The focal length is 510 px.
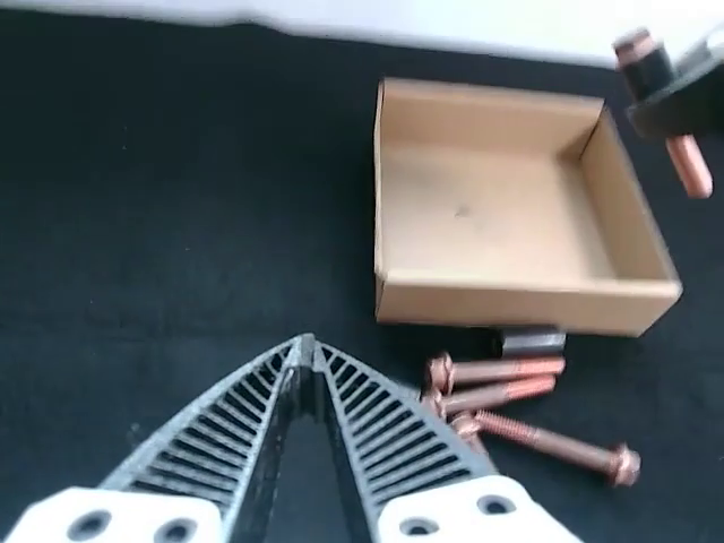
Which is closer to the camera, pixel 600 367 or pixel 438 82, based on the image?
pixel 600 367

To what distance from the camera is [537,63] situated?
1.432 ft

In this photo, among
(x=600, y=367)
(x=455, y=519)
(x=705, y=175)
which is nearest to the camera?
(x=455, y=519)

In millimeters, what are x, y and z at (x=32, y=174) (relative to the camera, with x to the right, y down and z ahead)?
(-204, -59, 316)

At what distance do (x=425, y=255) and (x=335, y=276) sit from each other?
0.055 m

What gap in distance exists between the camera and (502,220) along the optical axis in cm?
31.9

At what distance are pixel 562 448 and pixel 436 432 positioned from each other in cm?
16.6

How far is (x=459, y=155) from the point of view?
35.5cm

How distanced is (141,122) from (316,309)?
194 mm

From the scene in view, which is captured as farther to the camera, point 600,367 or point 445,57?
point 445,57

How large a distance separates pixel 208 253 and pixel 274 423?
0.669 feet

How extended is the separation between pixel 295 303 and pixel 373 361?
0.173ft

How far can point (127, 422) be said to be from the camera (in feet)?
0.749

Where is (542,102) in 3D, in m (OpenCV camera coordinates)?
(0.119, -0.112, 0.342)

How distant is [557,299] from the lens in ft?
0.832

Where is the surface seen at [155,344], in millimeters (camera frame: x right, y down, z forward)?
(-102, 37, 253)

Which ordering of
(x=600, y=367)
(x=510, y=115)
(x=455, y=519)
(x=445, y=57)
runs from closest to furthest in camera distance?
(x=455, y=519) → (x=600, y=367) → (x=510, y=115) → (x=445, y=57)

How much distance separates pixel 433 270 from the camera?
29.1 cm

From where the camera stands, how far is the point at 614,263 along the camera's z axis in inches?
11.88

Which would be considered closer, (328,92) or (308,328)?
(308,328)

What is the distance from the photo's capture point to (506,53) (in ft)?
1.453

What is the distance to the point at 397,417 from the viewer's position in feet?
0.319
